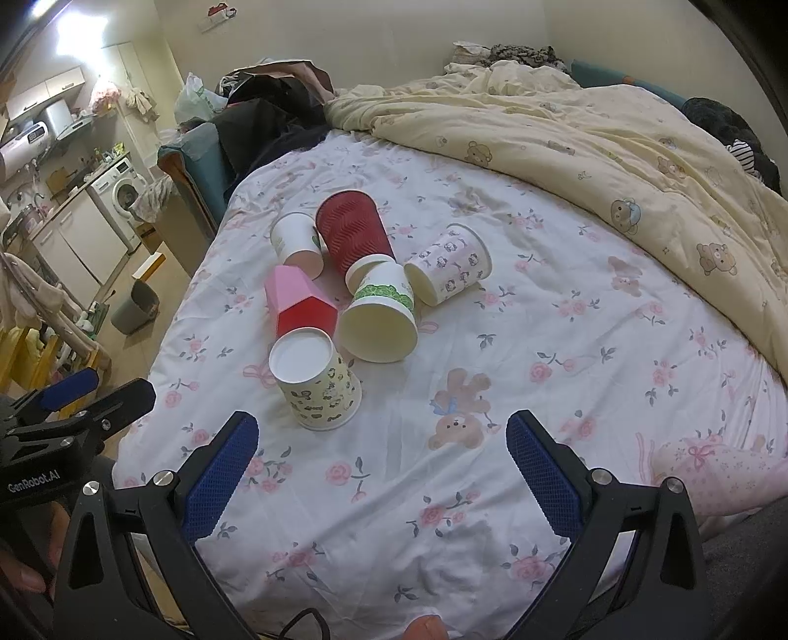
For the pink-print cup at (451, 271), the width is 2.2 inches.
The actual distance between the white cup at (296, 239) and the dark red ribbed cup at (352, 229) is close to 3.0 inches.
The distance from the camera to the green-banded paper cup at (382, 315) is 9.9 inches.
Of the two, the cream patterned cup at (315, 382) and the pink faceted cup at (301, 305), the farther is the pink faceted cup.
